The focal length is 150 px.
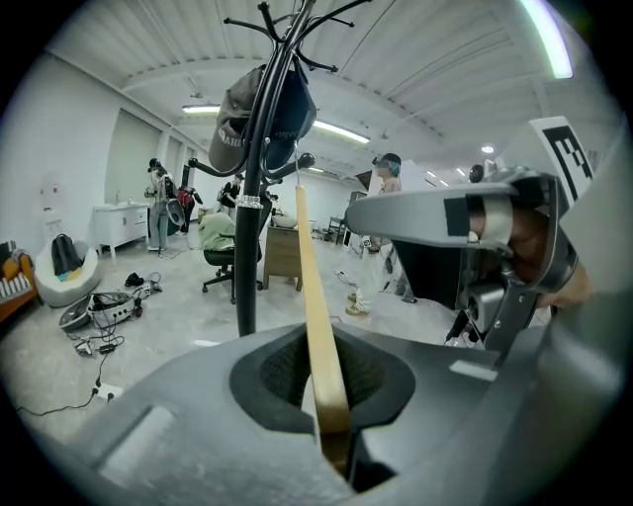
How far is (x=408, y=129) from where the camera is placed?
2156mm

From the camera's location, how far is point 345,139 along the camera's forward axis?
329.0cm

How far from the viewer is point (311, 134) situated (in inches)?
129.42

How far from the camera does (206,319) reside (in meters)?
1.059

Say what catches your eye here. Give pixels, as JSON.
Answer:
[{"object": "hanger", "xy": [312, 296]}]

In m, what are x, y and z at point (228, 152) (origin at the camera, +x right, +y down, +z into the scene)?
(-0.206, -0.230, 0.284)

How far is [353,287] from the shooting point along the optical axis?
2279 millimetres

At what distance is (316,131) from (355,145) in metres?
1.115

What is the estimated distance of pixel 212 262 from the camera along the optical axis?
1.297m

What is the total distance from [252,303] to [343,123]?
12.083 feet

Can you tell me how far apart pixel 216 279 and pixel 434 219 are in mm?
1894

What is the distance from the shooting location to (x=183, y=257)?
2.011 metres

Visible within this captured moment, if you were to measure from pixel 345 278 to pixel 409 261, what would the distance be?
2.518m

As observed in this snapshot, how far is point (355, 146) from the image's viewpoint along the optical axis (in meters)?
3.491

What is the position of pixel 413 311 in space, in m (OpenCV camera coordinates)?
(1.359, 0.862, 1.801)

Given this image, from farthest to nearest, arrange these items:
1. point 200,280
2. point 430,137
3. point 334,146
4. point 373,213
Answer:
1. point 334,146
2. point 430,137
3. point 200,280
4. point 373,213

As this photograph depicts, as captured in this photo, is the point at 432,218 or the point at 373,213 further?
the point at 373,213

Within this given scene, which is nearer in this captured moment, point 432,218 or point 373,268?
point 432,218
